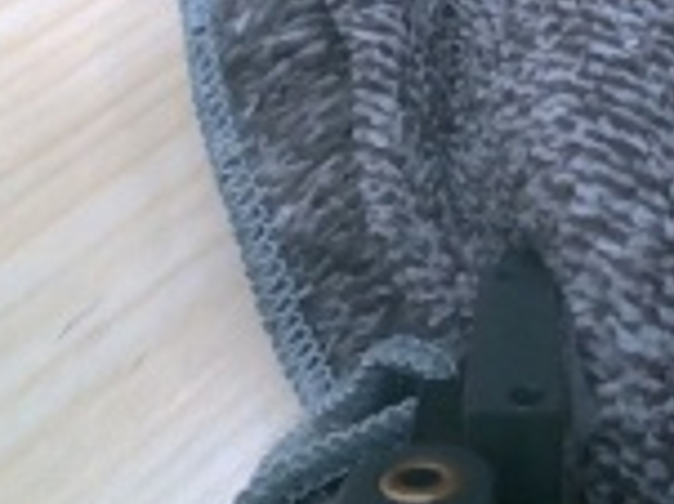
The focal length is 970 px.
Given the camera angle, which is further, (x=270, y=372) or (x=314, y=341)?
(x=270, y=372)

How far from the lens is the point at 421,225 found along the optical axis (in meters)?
0.099

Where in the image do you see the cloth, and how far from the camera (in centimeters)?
[595, 20], 8.4 centimeters

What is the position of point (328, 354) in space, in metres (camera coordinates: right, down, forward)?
(0.000, 0.011, 0.105)

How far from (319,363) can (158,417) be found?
38 mm

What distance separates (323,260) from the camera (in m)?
0.106

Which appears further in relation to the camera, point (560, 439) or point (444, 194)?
point (444, 194)

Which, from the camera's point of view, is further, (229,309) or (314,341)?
(229,309)

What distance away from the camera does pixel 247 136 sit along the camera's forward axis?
116 millimetres

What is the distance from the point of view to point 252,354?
0.136 metres

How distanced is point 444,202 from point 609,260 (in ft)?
0.080

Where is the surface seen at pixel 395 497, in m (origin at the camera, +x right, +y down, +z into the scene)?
(0.004, 0.016, 0.065)

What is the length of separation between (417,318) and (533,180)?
22mm

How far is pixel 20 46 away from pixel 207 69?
0.182 feet

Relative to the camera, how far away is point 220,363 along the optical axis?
0.447ft

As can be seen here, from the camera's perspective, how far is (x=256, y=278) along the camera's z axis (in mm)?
111

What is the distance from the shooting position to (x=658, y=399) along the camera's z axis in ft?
0.247

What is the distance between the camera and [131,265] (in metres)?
0.145
